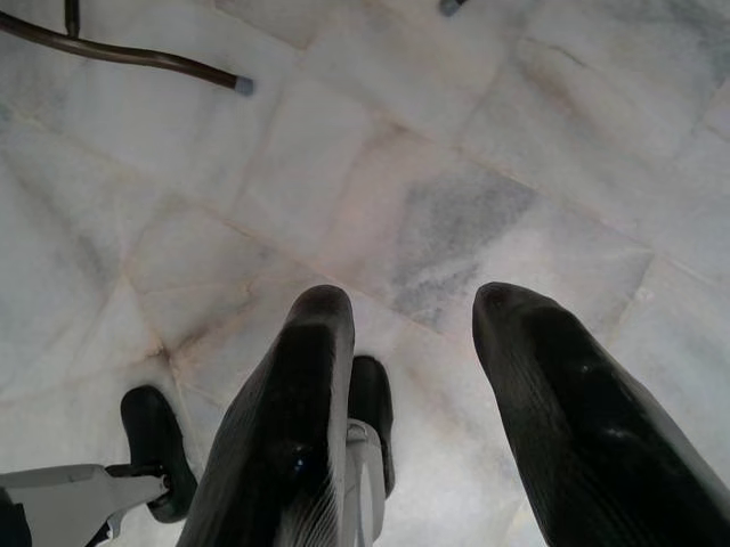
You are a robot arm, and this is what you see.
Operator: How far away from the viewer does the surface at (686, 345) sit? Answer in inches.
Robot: 25.2
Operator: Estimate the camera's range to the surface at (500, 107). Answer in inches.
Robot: 27.2
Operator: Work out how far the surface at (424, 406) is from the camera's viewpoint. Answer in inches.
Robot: 25.9
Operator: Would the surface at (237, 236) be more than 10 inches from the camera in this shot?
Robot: yes
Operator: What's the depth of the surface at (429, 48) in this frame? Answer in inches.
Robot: 27.9
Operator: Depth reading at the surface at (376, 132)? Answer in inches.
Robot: 27.6
